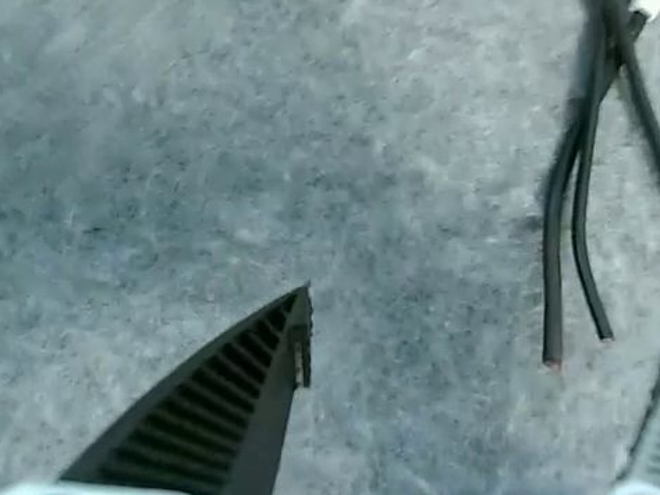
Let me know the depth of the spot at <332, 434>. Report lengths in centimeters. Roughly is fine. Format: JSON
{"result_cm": 20}

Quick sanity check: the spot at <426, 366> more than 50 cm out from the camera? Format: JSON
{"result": false}

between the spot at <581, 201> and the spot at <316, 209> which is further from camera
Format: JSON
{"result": "spot at <316, 209>"}

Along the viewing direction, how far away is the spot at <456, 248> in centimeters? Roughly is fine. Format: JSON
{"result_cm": 20}

